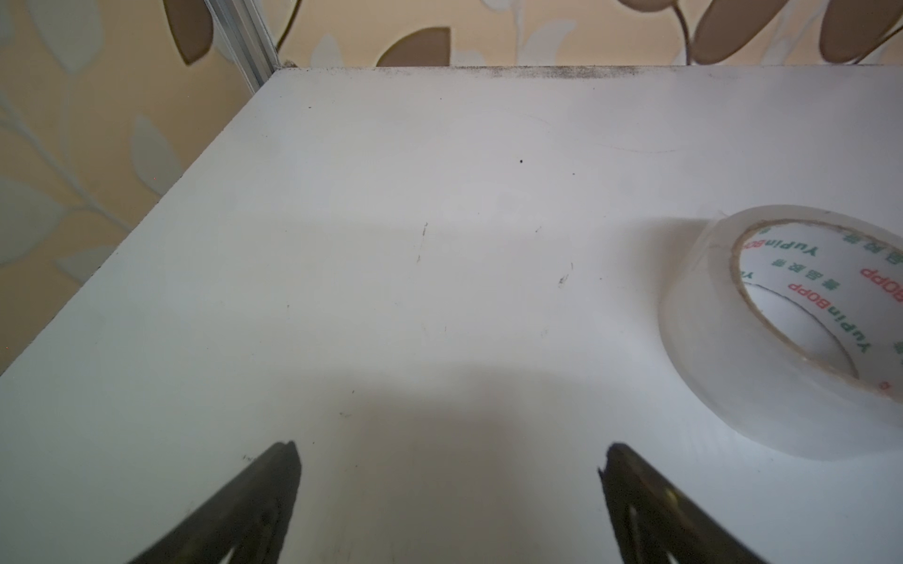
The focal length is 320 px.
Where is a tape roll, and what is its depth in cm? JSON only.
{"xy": [782, 308], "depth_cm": 17.1}
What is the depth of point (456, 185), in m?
0.25
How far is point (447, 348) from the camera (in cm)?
17.1
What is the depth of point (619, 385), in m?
0.15
